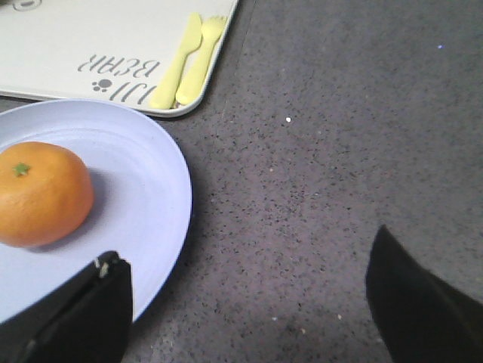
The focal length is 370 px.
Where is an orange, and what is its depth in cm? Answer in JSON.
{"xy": [46, 185], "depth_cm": 24.1}
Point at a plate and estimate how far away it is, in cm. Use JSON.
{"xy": [138, 218], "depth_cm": 28.5}
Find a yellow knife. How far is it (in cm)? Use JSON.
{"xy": [161, 100], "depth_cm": 35.4}
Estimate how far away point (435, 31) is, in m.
0.424
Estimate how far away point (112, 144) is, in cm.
32.4
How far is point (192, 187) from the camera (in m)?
0.307
